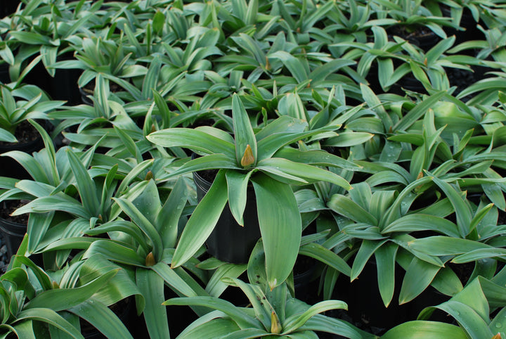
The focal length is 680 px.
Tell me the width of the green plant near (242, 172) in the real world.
35 cm.
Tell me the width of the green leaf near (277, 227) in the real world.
7 cm.
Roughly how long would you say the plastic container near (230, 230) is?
20 cm.
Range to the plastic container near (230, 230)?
128 cm.
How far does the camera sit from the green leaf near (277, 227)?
118 cm.
